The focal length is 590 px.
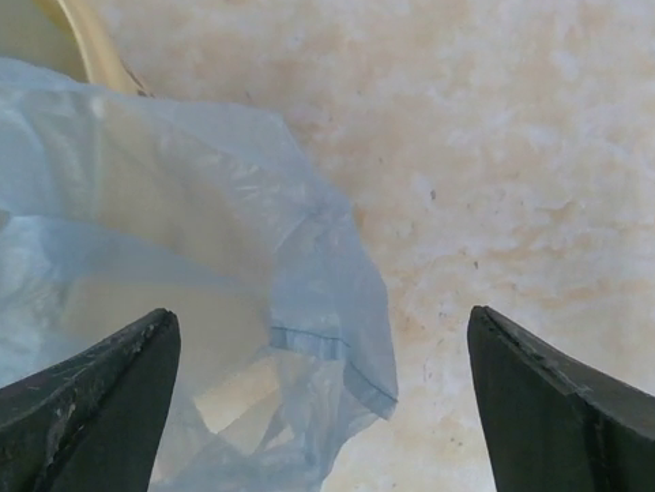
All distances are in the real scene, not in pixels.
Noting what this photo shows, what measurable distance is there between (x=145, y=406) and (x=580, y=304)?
0.338 m

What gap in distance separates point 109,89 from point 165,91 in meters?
0.287

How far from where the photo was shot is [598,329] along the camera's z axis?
0.385m

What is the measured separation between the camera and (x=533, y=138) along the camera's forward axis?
0.411 m

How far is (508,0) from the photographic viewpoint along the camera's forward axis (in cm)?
42.8

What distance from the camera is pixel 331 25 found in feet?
1.456

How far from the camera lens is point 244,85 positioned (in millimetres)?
445

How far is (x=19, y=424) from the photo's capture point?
3.03 inches

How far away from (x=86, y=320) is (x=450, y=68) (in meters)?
0.334

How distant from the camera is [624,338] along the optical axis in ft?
1.254

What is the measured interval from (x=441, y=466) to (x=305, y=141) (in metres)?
0.244

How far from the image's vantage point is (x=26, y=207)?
170 mm

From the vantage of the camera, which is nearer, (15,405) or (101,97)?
(15,405)

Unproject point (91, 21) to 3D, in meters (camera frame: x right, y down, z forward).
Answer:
(-0.080, -0.077, 0.200)

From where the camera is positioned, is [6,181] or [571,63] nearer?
[6,181]

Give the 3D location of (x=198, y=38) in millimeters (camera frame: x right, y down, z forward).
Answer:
(-101, -161, 457)

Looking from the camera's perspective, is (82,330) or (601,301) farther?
(601,301)
